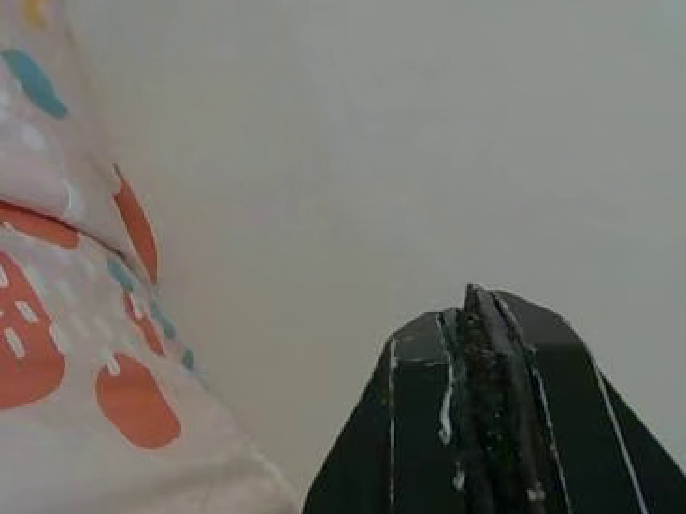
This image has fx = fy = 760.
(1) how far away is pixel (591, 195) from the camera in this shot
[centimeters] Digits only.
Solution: 24.0
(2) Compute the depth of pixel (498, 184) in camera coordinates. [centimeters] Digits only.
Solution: 24.6
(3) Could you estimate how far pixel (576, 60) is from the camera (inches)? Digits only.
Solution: 10.3
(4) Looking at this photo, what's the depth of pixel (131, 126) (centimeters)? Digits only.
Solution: 27.1
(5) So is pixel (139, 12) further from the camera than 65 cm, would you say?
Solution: no
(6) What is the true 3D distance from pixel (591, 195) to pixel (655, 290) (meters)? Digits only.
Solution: 0.038
